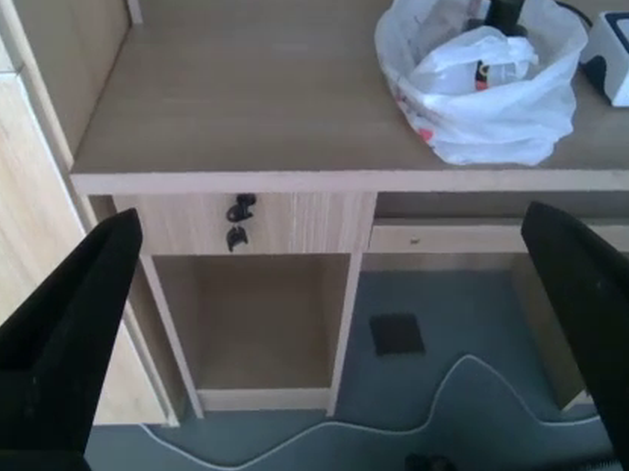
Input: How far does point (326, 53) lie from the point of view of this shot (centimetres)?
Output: 60.8 centimetres
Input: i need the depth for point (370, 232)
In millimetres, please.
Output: 557 millimetres
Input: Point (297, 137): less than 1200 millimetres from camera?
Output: yes
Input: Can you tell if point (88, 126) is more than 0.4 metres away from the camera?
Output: yes
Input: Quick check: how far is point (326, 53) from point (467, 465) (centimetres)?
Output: 75.0 centimetres
